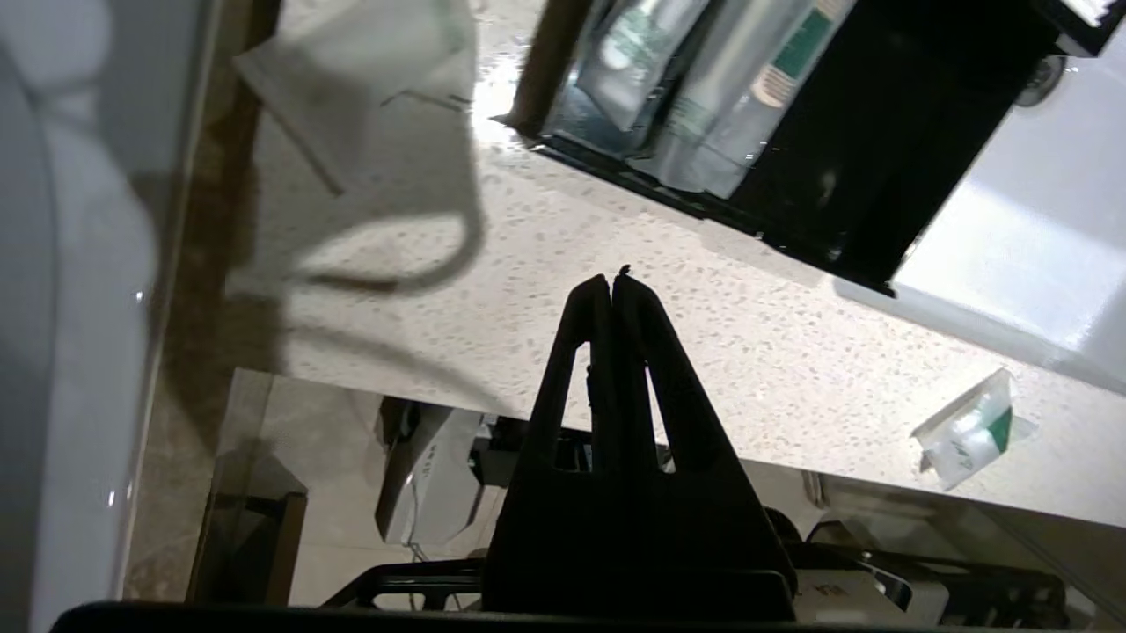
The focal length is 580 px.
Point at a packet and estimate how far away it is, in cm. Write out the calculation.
Position in the image: (968, 435)
Edge pixels: (919, 469), (1012, 404)
Span in pixels = sqrt((1012 - 919)^2 + (469 - 404)^2) = 113 px
Actual span: about 8.1 cm
Depth = focal length * actual span / span in pixels = 580 * 8.1 / 113 = 41.6 cm
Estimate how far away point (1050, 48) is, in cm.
25.0
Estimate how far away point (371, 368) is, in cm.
29.5
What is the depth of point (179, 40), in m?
0.40
